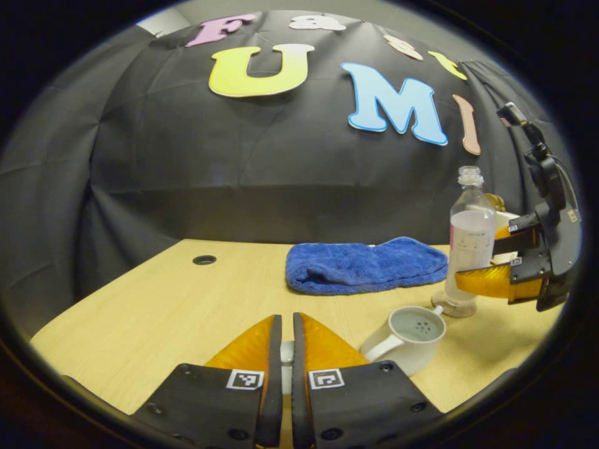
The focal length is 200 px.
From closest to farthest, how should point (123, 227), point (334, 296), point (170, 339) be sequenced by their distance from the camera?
point (170, 339) → point (334, 296) → point (123, 227)

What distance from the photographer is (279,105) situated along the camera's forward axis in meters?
0.467

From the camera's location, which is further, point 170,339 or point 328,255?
point 328,255

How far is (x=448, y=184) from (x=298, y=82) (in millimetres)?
612

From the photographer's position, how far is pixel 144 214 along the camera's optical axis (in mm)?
515

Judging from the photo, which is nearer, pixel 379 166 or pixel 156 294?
pixel 156 294

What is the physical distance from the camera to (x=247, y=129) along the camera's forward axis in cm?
48.0

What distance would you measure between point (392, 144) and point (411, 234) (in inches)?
12.86

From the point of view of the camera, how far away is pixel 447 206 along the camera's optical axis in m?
0.561

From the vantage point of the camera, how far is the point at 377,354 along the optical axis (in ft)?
0.392

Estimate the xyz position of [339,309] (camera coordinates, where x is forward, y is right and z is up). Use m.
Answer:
(0.275, 0.062, -0.146)

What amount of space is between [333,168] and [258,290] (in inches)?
15.68

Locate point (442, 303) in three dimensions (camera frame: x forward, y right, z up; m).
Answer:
(0.242, 0.240, -0.144)

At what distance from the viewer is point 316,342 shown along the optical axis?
96 mm

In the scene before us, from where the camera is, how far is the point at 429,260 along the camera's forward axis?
36.2 centimetres

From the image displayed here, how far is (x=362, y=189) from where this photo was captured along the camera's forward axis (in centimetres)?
53.9

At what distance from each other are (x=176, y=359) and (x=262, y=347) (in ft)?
0.512

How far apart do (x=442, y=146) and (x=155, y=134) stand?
947mm

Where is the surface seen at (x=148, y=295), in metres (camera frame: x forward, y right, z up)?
(0.253, -0.262, -0.141)

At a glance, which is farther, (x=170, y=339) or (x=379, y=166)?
(x=379, y=166)

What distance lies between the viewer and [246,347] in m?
0.088

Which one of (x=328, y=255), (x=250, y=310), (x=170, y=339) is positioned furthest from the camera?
(x=328, y=255)

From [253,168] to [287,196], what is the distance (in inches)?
5.11
